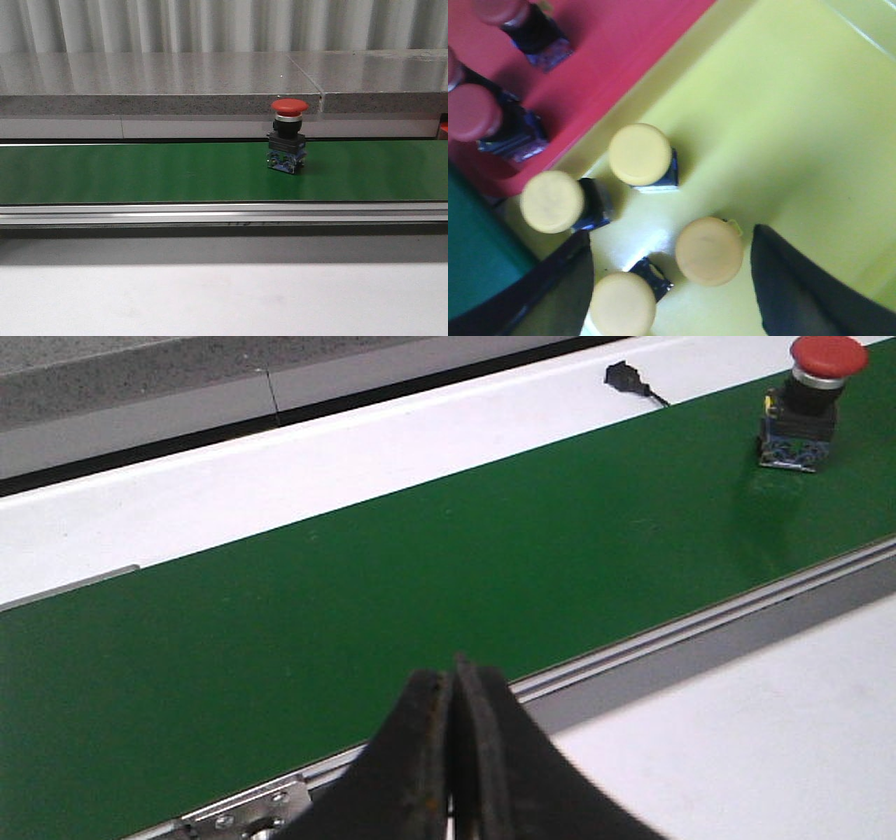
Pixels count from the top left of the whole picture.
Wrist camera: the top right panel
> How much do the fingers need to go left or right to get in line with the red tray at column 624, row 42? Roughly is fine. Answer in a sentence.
To be in line with the red tray at column 624, row 42, the fingertips should slide 0.04 m to the left.
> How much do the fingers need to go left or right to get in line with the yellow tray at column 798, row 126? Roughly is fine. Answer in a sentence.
Compared with the fingertips, the yellow tray at column 798, row 126 sits off to the side by 0.10 m to the right.
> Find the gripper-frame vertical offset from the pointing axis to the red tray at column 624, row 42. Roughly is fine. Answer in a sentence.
The up/down move of the end effector in its own frame that lines it up with the red tray at column 624, row 42 is 0.06 m up.
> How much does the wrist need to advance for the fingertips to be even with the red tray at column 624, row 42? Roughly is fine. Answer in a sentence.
The approach depth from the fingertips to the red tray at column 624, row 42 is about 0.22 m.
